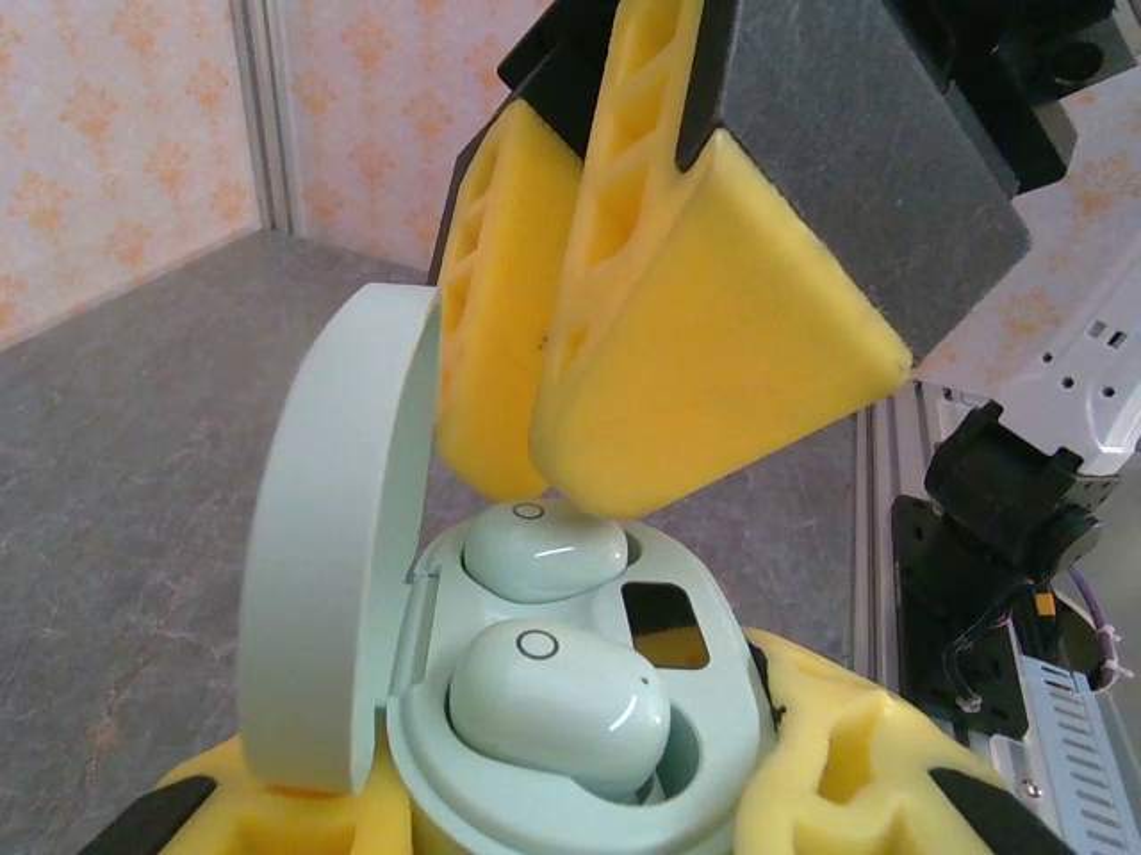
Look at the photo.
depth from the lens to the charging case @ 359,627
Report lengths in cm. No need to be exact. 5 centimetres
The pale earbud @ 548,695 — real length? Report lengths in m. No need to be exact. 0.02 metres
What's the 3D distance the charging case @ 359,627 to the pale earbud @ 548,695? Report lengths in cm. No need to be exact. 2 centimetres
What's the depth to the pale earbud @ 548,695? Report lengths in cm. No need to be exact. 6 centimetres
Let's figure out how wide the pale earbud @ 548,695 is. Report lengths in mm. 13 millimetres
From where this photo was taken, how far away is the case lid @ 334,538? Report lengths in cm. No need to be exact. 5 centimetres
